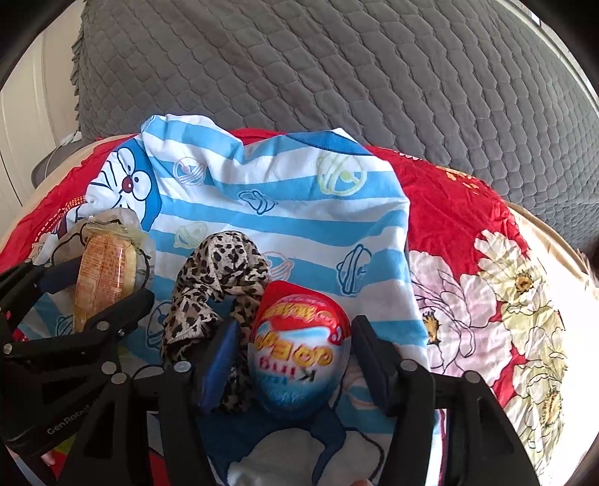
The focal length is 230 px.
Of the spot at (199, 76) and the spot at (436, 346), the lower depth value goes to the spot at (436, 346).
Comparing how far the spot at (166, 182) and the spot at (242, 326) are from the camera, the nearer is the spot at (242, 326).
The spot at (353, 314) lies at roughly 14.0 cm from the camera.
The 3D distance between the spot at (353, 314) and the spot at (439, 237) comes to 13.6 cm.
